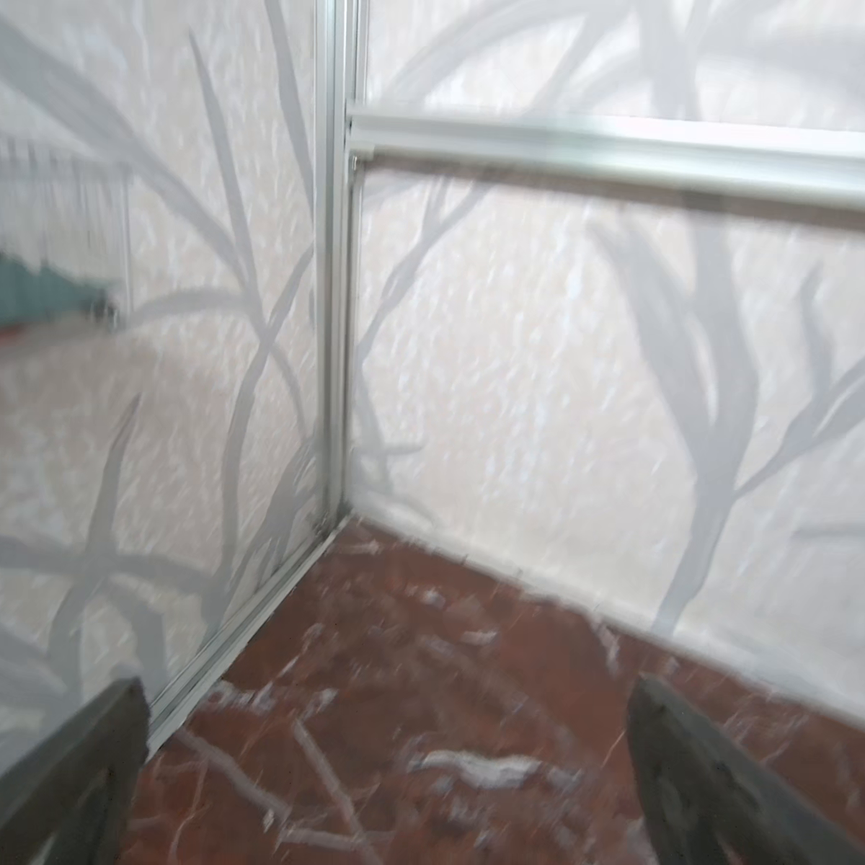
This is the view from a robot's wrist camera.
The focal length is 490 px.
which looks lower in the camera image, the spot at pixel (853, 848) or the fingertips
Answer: the spot at pixel (853, 848)
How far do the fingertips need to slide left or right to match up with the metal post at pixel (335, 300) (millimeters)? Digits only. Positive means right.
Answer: -48
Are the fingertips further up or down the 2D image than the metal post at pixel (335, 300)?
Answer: down
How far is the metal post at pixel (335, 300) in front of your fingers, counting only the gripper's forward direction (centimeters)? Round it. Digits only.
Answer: 44
